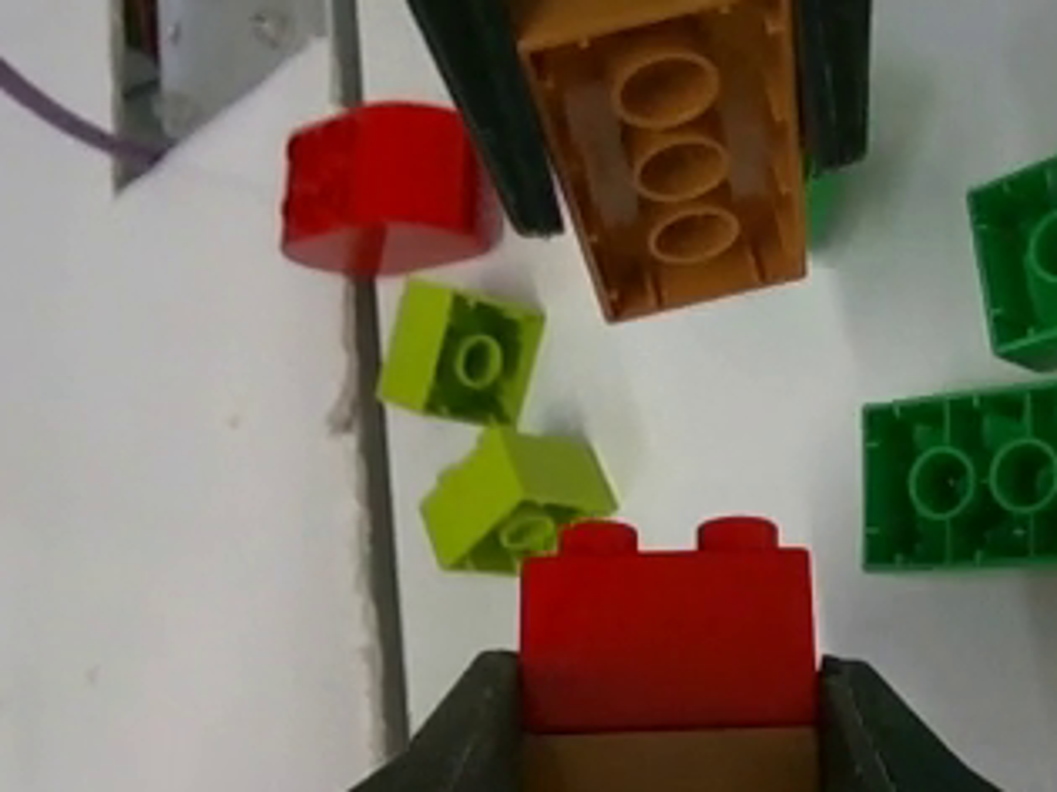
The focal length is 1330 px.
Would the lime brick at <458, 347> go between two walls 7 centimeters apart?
Yep

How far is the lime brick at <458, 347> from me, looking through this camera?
Approx. 32.3 centimeters

